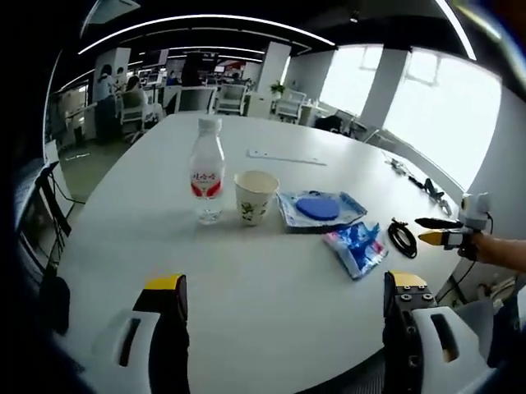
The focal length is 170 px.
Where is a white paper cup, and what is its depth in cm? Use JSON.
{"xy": [255, 208], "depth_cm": 28.1}
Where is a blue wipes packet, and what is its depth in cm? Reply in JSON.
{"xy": [358, 244], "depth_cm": 29.0}
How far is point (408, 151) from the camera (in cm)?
194.0
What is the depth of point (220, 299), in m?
0.192
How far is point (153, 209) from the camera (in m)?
0.271
